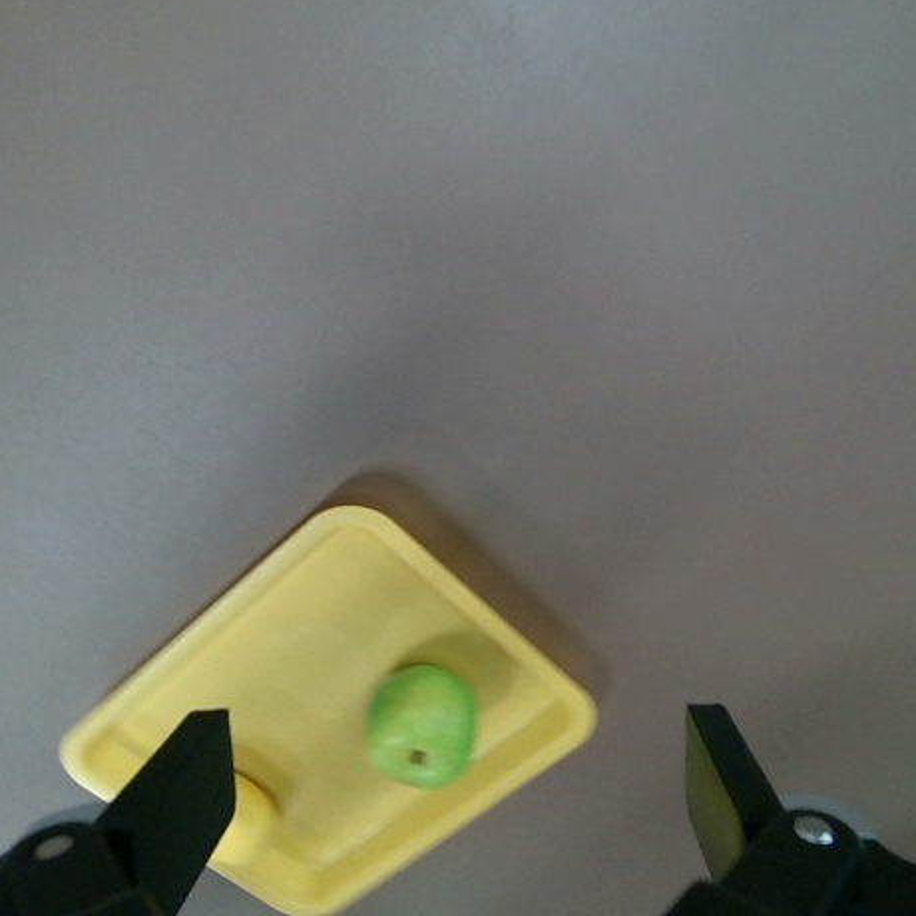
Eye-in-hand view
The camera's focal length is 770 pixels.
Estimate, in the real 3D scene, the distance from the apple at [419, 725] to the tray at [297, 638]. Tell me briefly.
About 11.6 centimetres.
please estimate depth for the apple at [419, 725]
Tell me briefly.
Depth: 52.1 centimetres.
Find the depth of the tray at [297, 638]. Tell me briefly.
Estimated at 56.7 centimetres.
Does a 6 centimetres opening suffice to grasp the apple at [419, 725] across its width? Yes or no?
No
